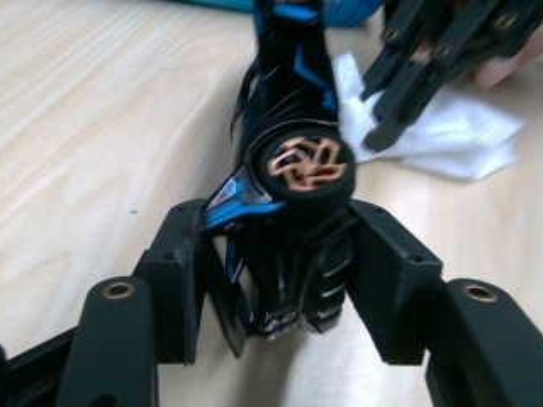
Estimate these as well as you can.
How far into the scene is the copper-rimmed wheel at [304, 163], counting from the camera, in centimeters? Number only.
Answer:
9.1
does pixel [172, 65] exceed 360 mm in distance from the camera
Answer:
No
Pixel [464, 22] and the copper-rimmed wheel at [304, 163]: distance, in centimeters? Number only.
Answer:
11.4
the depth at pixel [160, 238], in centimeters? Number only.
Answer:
8.0
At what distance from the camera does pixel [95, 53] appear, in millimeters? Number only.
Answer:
197
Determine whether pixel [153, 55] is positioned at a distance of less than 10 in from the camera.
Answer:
Yes
